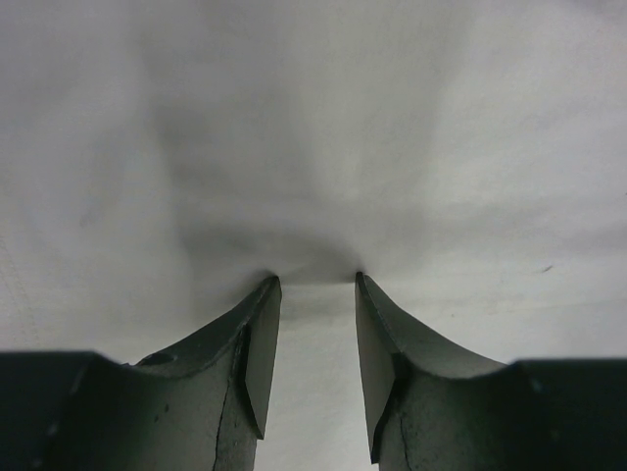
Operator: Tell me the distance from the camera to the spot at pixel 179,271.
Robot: 13.8 cm
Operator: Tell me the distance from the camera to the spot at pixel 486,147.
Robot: 14.4 cm
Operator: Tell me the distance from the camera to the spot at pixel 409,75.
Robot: 12.2 cm
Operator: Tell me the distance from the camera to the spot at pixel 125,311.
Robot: 14.1 cm
